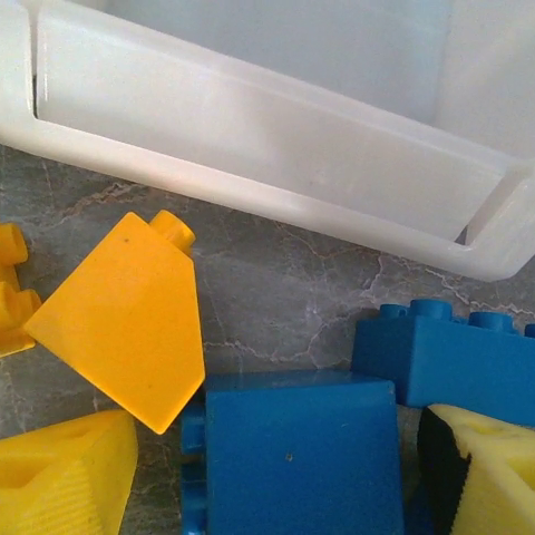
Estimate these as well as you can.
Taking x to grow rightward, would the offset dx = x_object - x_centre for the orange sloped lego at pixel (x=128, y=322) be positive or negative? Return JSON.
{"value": "negative"}
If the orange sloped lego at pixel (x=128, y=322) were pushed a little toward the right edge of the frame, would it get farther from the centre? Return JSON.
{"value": "no"}
